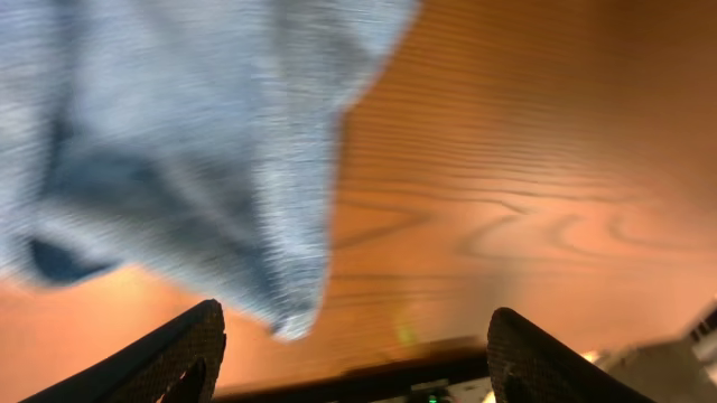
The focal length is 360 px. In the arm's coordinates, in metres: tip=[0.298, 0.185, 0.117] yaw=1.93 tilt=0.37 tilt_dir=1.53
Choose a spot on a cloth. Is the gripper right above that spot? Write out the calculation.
Cloth: pixel (175, 100)
Spot straight below the gripper: (276, 143)
Error right in the picture: about -0.045 m
Error up in the picture: about 0.029 m
Picture right, in the arm's axes = (cos(yaw), sin(yaw)) = (cos(1.93), sin(1.93)) = (-0.352, 0.936)
Picture up, in the arm's axes = (-sin(yaw), cos(yaw)) = (-0.936, -0.352)
Move = error right * picture right + error up * picture up = -0.045 * (-0.352, 0.936) + 0.029 * (-0.936, -0.352) = (-0.011, -0.052) m
New position = tip + move = (0.298, 0.185) + (-0.011, -0.052) = (0.287, 0.133) m
Length of the move = sqrt((-0.011)^2 + (-0.052)^2) = 0.053 m
Lined up (within 0.02 m)? 0.053 >= 0.02, so no
